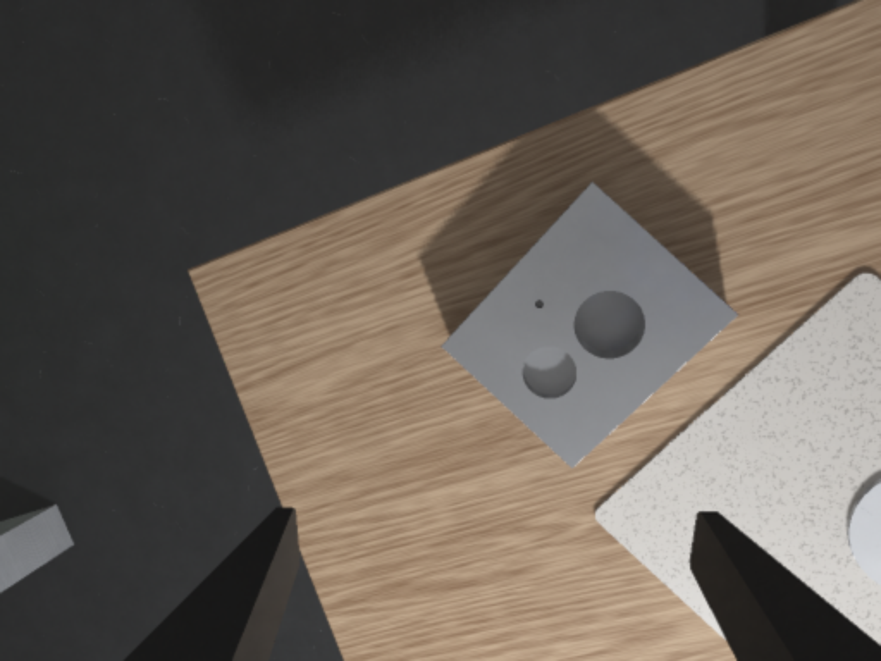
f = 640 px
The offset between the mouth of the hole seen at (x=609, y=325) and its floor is 2.6 cm.
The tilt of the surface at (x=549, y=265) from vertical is 90 deg.
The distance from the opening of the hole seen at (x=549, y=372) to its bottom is 1.0 cm.
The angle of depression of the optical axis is 74 deg.
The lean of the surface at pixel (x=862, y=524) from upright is 90 deg.
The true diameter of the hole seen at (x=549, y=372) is 3.7 cm.
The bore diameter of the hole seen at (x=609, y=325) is 4.6 cm.
